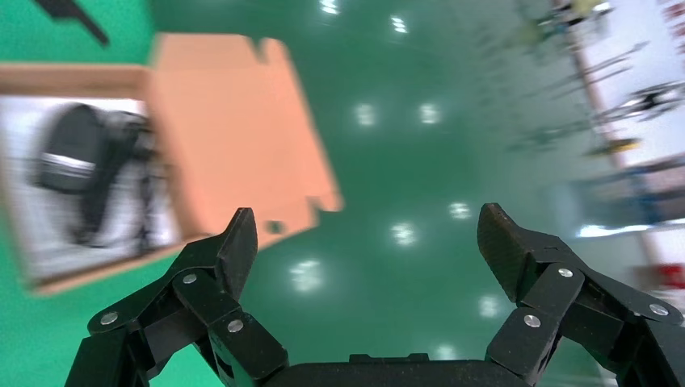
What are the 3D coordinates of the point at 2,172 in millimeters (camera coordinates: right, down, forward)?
(-367, -27, 375)

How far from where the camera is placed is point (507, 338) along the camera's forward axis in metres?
0.077

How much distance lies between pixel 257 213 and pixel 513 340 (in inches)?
18.56

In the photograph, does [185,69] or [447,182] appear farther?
[447,182]

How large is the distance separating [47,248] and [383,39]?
0.900 m

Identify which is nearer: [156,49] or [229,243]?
[229,243]

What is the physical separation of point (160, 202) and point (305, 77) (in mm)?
402

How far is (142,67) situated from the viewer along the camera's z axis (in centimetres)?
47.8

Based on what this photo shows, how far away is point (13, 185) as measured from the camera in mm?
379

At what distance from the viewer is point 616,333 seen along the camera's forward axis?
3.57 inches

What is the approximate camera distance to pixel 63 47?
0.447 metres

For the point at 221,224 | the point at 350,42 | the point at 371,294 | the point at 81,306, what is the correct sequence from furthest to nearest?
the point at 350,42, the point at 371,294, the point at 221,224, the point at 81,306

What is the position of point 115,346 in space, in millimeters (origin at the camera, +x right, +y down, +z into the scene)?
(-52, 34, 79)

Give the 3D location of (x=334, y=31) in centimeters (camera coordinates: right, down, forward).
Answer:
(-2.4, -40.0, 84.2)

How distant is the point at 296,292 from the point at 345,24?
26.21 inches

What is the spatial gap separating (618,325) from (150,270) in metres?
0.482

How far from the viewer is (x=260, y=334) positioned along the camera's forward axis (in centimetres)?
8.0

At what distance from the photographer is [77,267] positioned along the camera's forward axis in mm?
398

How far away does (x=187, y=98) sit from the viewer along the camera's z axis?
0.493m

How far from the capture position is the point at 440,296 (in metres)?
0.887

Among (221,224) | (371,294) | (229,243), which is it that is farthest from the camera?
(371,294)

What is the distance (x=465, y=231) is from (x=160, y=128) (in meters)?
0.867
